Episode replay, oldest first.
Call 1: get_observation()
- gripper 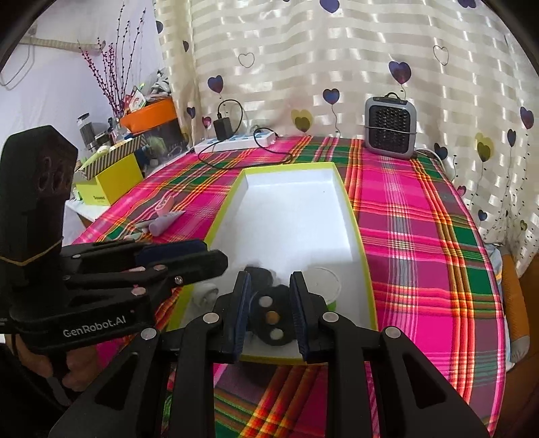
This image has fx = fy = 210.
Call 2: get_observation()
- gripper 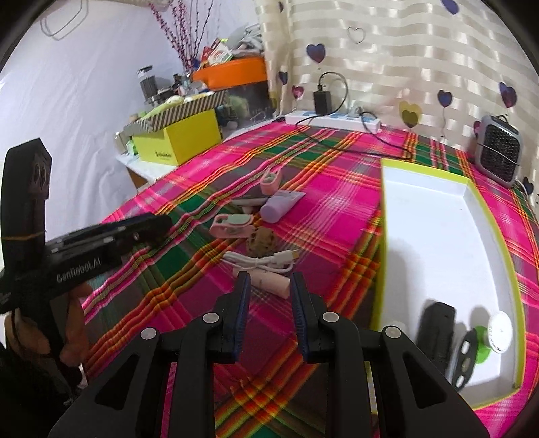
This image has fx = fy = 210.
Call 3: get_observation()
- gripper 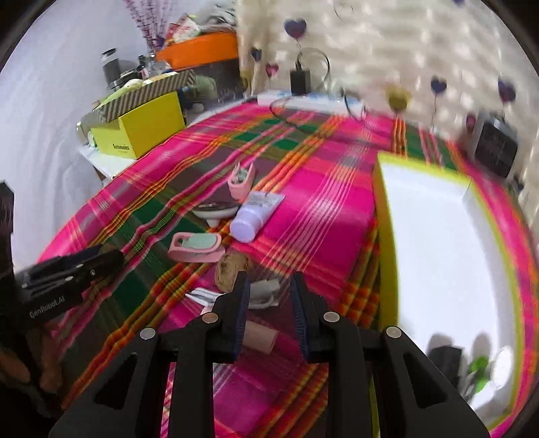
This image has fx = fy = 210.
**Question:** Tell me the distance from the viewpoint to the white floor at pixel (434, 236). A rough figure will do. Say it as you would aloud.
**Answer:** Sixteen centimetres.

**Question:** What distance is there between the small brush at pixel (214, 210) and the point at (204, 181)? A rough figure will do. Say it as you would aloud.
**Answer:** Nine centimetres.

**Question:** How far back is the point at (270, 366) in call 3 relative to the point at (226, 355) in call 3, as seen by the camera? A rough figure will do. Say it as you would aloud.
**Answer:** Four centimetres.

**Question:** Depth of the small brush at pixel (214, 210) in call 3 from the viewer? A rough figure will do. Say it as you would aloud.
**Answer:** Eighteen centimetres.

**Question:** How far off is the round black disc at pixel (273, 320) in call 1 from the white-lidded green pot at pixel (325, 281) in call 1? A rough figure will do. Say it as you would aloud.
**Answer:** Five centimetres.

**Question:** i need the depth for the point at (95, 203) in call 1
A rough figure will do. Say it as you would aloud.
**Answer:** Forty-eight centimetres.

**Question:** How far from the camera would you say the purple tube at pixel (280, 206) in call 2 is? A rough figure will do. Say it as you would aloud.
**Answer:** Twenty-two centimetres.

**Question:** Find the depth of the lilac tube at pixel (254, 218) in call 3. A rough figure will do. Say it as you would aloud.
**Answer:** Seventeen centimetres.

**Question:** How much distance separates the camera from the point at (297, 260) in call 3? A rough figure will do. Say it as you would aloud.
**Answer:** Sixteen centimetres.

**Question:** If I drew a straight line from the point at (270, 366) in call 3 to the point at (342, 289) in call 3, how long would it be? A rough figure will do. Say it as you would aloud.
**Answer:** Seven centimetres.

